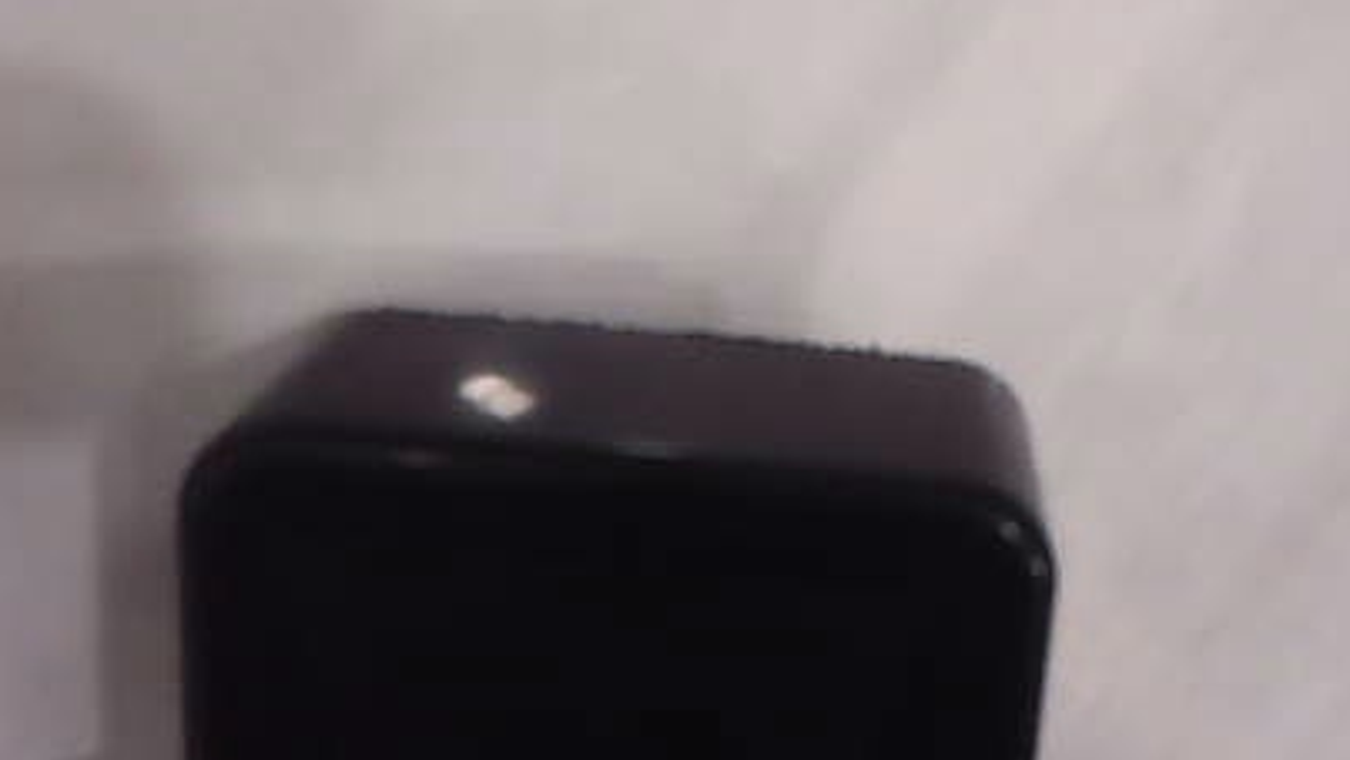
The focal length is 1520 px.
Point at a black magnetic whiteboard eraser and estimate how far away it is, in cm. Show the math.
Pixel: (611, 677)
Edge pixels: (185, 709), (1040, 709)
Span in the image = 1040 - 185 = 855 px
Real span ~ 5.3 cm
Depth = focal length * real span / span in the image = 1520 * 5.3 / 855 = 9.4 cm
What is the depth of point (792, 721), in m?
0.097
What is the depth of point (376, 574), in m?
0.094
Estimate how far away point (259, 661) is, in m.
0.093
